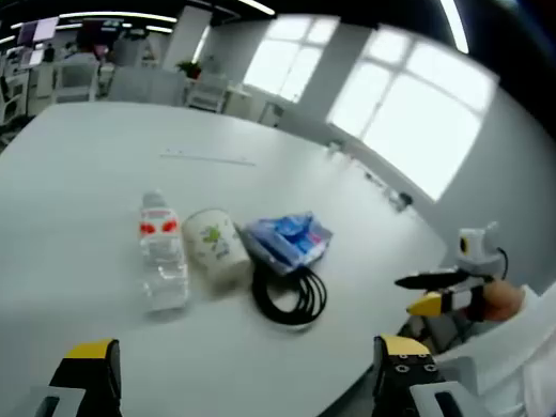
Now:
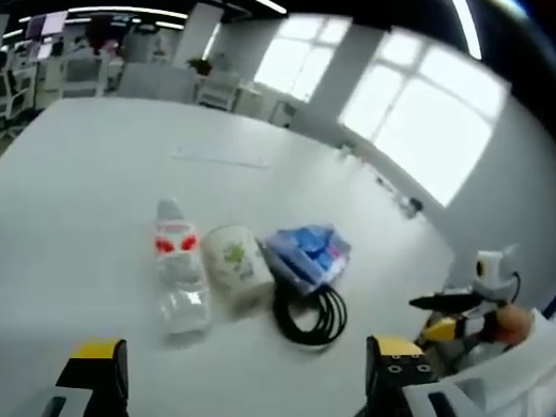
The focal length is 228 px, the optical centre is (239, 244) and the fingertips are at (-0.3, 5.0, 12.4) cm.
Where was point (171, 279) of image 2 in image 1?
[153, 259]
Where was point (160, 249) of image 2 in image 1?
[144, 232]
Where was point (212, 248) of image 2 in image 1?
[191, 231]
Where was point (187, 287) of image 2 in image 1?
[168, 266]
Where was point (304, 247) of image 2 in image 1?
[281, 230]
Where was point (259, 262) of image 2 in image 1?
[235, 243]
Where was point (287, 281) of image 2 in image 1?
[264, 263]
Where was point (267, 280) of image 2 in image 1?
[243, 259]
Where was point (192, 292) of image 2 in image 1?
[173, 271]
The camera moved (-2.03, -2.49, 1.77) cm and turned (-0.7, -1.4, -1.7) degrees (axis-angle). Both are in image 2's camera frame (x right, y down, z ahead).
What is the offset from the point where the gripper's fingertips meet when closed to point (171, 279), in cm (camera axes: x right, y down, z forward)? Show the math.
Same point in image 1: (153, 259)
Lens distortion: small
With the camera's turn undone = (153, 259) rotated by (0.7, 1.4, 1.7) degrees = (159, 254)
Parallax in y = 254 - 279 = -25 px
Pixels from centre = 254 - 244 = 10 px
Depth = (focal length · move down - pixels from centre · move ahead) / parallax = (228 · (-2.49) - 10 · 1.77) / (-25) = (-567.72 - 17.7) / (-25) = -585.42 / (-25) = 23.4 cm
Right of the camera ≈ -7.2 cm
Down from the camera ≈ 3.7 cm
From the fingertips = (right, down, depth) - fingertips = (-7.2, 3.7, 23.4) - (-0.3, 5.0, 12.4) = (-6.9, -1.3, 11.0) cm
Between the fingers? no
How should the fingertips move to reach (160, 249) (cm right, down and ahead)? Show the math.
Same point in image 1: (144, 232)
Lens distortion: too large to triangulate
Depth by eye ≈ 22.5 cm
Right of the camera ≈ -8.1 cm
Down from the camera ≈ 0.5 cm
From the fingertips = (right, down, depth) - fingertips = (-8.1, 0.5, 22.5) - (-0.3, 5.0, 12.4) = (-7.8, -4.5, 10.1) cm
Between the fingers? no
